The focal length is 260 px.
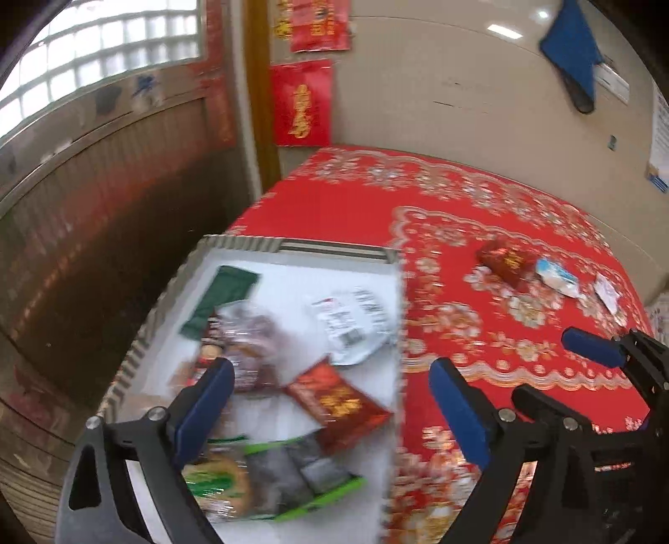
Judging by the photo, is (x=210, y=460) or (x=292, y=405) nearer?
(x=210, y=460)

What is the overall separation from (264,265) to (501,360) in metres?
0.272

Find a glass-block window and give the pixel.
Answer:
[100,55]

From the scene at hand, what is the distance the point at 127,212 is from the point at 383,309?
18.03 inches

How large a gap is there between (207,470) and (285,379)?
0.322 feet

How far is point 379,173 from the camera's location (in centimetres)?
47.7

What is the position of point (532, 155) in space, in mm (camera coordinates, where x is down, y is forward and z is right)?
(-357, 458, 545)

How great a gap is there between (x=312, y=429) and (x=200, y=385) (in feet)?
0.372

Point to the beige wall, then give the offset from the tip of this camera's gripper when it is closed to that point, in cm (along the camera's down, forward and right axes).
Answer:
(460,84), offset (-53.1, 28.6, 31.8)

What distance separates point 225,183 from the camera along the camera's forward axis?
597 millimetres

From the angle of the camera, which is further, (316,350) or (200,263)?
(200,263)

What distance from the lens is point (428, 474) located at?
0.462 ft

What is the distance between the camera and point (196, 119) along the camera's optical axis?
16.50 inches

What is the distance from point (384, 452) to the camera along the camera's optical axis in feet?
0.507

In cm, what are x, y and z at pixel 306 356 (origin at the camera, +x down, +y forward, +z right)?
(5.8, 21.1, -2.0)

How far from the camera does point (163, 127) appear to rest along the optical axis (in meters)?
0.346

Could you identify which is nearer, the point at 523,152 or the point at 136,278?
the point at 136,278

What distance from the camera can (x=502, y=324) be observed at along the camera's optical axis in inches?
9.02

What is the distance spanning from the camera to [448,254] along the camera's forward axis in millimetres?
304

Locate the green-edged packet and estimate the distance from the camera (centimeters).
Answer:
(293, 473), 12.3 centimeters
